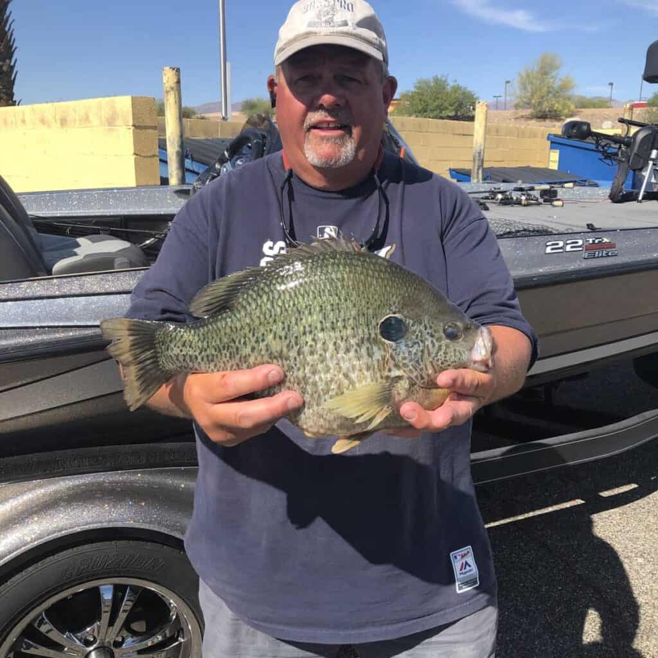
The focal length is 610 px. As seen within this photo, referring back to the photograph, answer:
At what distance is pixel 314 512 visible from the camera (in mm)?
1499

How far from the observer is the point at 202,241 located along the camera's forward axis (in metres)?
1.50

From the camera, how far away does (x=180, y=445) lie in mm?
2336

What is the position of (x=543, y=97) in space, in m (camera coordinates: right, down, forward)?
(18.86, -20.39, 53.97)

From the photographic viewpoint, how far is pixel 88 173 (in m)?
12.4

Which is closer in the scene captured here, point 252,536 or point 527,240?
point 252,536

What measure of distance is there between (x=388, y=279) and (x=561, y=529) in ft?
9.73

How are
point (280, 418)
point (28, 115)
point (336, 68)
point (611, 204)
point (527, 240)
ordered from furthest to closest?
point (28, 115) → point (611, 204) → point (527, 240) → point (336, 68) → point (280, 418)

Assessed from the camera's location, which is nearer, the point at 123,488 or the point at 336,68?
the point at 336,68

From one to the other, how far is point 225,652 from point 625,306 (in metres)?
2.83

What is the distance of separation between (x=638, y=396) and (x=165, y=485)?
4.70 m

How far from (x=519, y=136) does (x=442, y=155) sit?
421 cm

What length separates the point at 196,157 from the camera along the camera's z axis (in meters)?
9.73

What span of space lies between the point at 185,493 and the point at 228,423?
117 cm

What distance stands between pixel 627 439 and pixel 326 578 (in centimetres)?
245

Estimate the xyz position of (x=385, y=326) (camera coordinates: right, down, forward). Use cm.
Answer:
(11, 0, 119)

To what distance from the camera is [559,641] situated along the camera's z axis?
2.73 meters

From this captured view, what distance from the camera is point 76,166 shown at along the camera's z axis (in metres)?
12.7

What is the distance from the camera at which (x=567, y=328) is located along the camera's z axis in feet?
10.4

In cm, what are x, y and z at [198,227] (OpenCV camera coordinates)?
(-32, -25, 151)

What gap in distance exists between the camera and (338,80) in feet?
4.80

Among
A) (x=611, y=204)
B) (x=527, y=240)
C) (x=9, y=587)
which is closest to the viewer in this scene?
(x=9, y=587)

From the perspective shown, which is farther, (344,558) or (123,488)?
(123,488)
